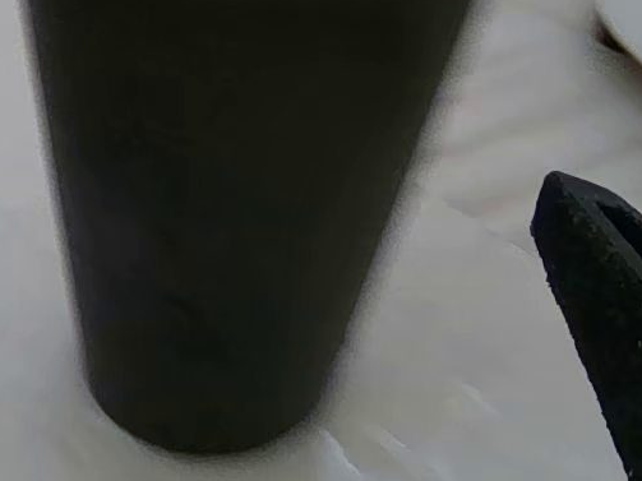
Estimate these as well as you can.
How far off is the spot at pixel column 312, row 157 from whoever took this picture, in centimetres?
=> approx. 13.7 centimetres
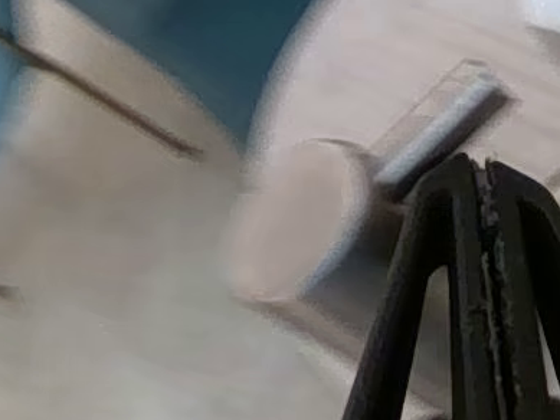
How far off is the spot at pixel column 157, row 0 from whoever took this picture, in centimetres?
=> approx. 117.9 centimetres
